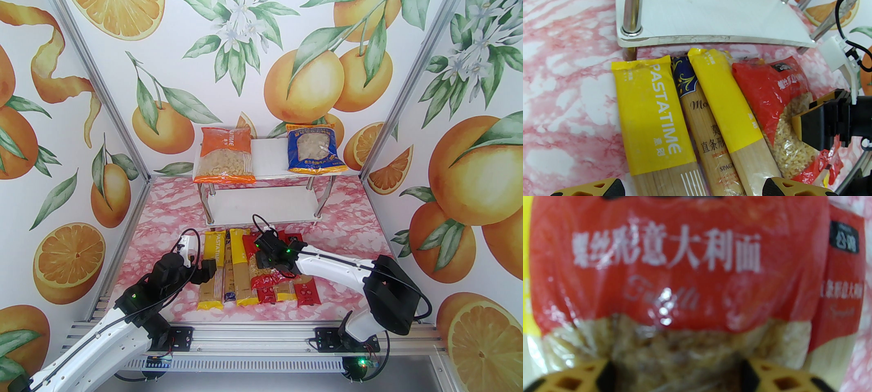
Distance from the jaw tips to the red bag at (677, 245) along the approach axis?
It's 1.3 cm.
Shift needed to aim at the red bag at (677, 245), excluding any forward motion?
Move 0.2 cm to the left and 5.9 cm up.
